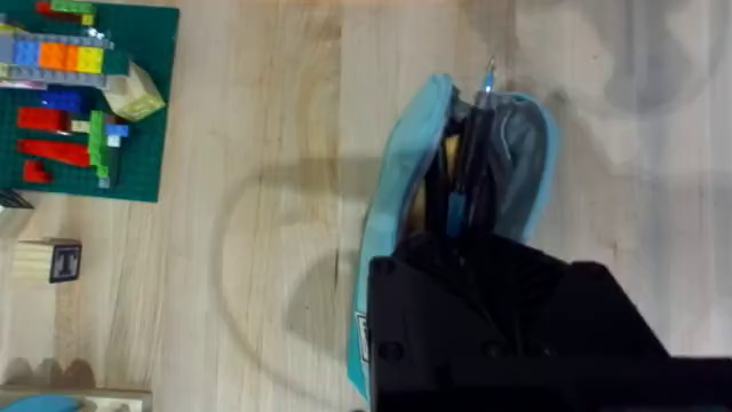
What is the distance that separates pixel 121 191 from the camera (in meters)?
0.337

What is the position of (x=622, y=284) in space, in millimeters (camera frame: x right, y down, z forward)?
(195, 55, 311)

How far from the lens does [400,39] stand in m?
0.331

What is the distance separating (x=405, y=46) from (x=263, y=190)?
160 mm

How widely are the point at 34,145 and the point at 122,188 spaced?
0.075m

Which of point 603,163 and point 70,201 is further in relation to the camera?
point 70,201

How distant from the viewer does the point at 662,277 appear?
31.0 centimetres

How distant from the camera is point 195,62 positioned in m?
0.340

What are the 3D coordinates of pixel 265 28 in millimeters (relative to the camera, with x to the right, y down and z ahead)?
(-78, -148, 338)

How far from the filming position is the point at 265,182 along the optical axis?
332 mm

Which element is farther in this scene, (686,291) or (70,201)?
(70,201)

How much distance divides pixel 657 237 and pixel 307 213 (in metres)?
0.265

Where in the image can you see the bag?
(458, 195)

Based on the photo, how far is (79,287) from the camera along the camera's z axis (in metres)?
0.337

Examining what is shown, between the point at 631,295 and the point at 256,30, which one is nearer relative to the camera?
the point at 631,295

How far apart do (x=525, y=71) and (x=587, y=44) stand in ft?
0.169

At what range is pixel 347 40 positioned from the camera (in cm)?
33.3

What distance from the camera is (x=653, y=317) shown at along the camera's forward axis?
308mm
